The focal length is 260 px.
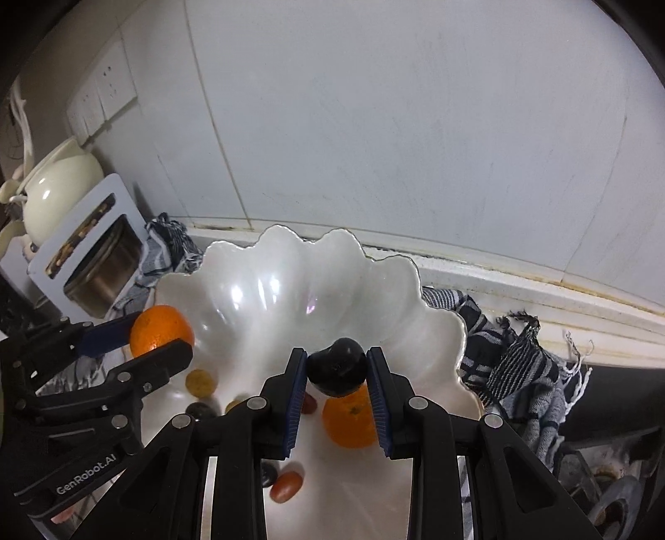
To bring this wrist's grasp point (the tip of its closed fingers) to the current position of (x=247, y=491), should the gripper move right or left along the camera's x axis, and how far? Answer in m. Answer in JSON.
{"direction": "left", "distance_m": 0.022}

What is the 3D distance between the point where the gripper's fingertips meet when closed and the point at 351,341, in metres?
0.01

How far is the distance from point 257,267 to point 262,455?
0.19m

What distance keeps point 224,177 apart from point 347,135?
0.14m

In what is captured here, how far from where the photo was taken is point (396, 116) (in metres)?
0.14

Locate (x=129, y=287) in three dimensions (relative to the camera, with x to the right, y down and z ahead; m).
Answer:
(-0.295, 0.002, 0.277)

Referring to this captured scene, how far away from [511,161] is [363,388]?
0.615 ft

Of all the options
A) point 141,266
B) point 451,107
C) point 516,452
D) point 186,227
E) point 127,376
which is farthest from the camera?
point 186,227

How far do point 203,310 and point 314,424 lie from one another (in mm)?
146

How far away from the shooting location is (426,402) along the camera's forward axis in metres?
0.08

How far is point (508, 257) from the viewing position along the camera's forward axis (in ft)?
0.64

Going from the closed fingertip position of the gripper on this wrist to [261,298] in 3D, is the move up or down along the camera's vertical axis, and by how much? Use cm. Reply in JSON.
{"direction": "up", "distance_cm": 2.4}

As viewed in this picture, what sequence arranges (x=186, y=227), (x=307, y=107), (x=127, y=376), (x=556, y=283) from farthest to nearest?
(x=186, y=227), (x=556, y=283), (x=307, y=107), (x=127, y=376)

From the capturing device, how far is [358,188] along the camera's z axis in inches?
7.85

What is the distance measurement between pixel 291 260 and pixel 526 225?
209 mm

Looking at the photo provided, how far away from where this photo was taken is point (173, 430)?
5.8 cm

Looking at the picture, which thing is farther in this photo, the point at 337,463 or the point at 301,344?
the point at 301,344

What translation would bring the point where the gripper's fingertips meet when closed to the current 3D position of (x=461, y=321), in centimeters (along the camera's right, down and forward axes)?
(7.9, -1.4, 2.0)

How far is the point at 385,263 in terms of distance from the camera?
201 millimetres

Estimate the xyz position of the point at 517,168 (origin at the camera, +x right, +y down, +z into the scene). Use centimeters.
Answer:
(12.8, -8.3, 13.3)

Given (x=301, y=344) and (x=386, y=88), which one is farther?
(x=301, y=344)

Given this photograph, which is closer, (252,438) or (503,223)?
(252,438)

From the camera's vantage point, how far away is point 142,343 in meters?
0.11

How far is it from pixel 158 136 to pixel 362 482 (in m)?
0.38

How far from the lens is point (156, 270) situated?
10.95 inches

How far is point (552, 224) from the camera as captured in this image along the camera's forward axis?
0.492 ft

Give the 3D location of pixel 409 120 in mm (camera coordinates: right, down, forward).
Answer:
(49, -110, 141)
